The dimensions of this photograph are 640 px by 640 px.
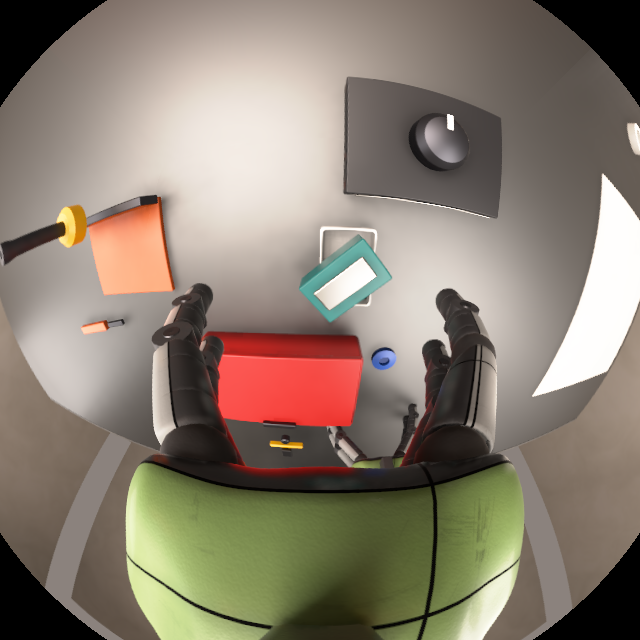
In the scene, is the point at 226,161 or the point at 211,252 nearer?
the point at 226,161

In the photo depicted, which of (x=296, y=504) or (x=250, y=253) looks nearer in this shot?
(x=296, y=504)

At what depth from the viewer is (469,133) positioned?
14.9 centimetres

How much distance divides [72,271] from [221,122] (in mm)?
400

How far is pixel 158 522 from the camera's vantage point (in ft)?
0.06

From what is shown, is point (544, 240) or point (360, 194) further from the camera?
point (544, 240)

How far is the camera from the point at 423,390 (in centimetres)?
36.4

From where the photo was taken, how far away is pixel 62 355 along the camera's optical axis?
376 mm

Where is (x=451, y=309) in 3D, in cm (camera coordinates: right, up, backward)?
(6.5, 0.5, -10.3)

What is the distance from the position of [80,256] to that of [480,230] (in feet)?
2.08

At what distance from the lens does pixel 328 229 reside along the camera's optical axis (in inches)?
8.89

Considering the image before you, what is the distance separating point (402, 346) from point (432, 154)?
9.80 inches

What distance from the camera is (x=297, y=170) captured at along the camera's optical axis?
210 millimetres

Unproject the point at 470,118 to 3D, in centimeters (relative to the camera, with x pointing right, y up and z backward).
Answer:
(15.8, 21.2, -14.0)

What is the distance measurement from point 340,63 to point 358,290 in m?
0.27

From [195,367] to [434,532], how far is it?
0.228 ft

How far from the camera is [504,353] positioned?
32.5 cm

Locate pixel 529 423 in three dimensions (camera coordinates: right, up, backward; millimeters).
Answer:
(667, -329, -469)

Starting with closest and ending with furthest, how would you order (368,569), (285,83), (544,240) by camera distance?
(368,569)
(285,83)
(544,240)

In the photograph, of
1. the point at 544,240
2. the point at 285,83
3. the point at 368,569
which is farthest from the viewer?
the point at 544,240

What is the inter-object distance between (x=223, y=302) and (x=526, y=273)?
0.45 m

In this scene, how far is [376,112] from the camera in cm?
15.1

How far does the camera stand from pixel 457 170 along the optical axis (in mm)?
173
